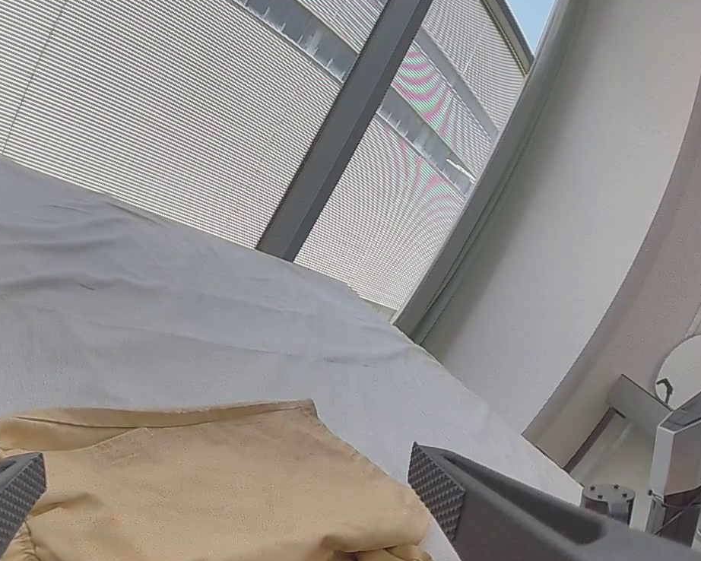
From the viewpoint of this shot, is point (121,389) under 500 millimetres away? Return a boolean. true
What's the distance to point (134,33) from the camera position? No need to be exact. 870 millimetres
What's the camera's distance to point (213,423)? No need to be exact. 399 millimetres
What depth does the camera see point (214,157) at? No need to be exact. 1264 millimetres
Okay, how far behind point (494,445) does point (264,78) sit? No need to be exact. 324 millimetres
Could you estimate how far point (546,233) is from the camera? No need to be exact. 2088 millimetres
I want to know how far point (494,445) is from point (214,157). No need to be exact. 1197 millimetres
